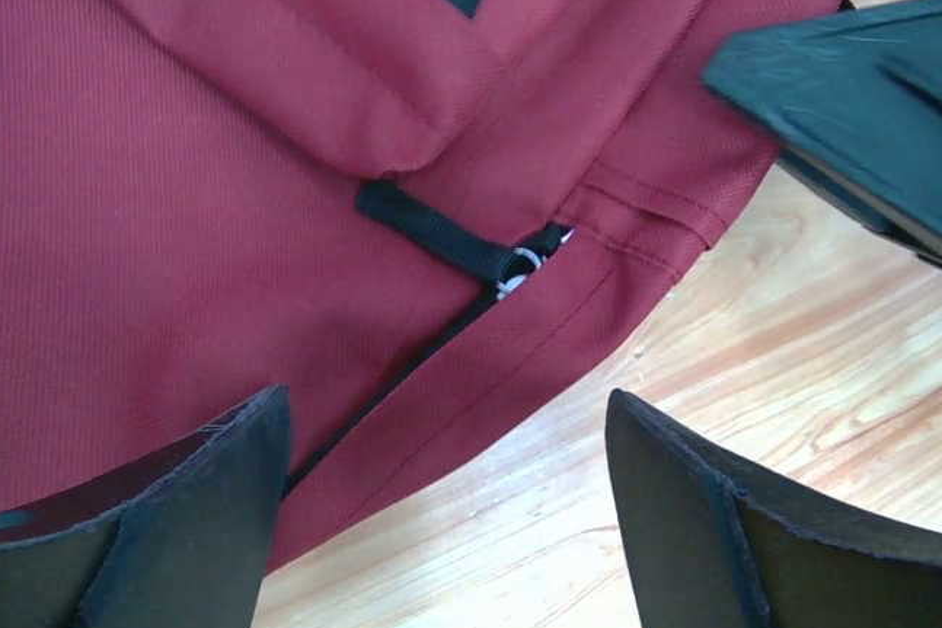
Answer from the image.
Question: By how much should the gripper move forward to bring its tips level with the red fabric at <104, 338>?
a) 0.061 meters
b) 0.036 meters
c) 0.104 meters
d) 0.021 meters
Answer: b

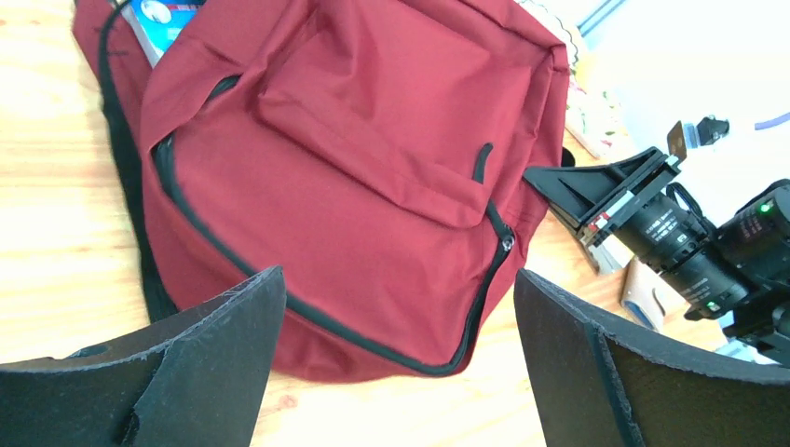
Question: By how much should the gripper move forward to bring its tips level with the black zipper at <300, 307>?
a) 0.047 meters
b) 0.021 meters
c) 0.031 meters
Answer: a

